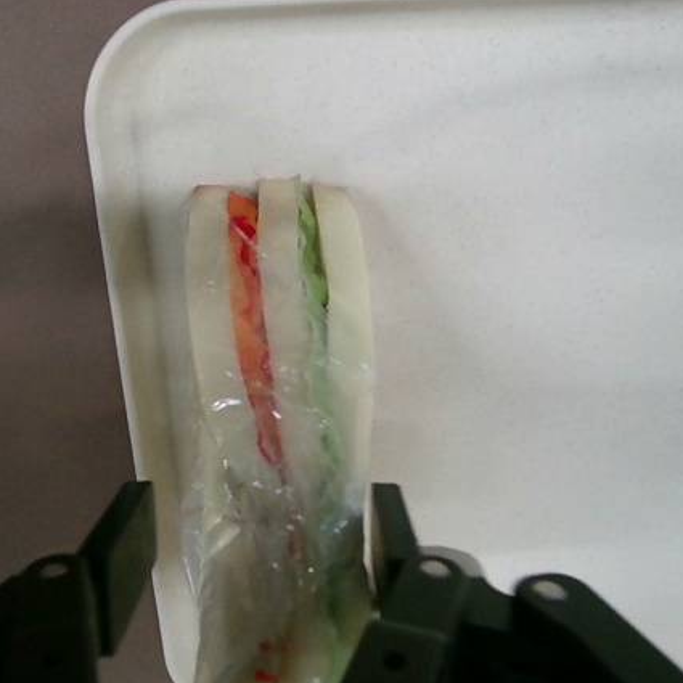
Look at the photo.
Q1. What is the Euclidean distance from the gripper fingertips to the sandwich located at x=275, y=447?
A1. About 0.023 m straight-line.

Q2. For the tray located at x=564, y=238, what's the left/right correction for the gripper?
A2. From here, 0.093 m to the right.

Q3. How far in the gripper's pointing direction does the tray located at x=564, y=238 lie beyond the fingertips?
A3. 0.045 m from the fingertips.

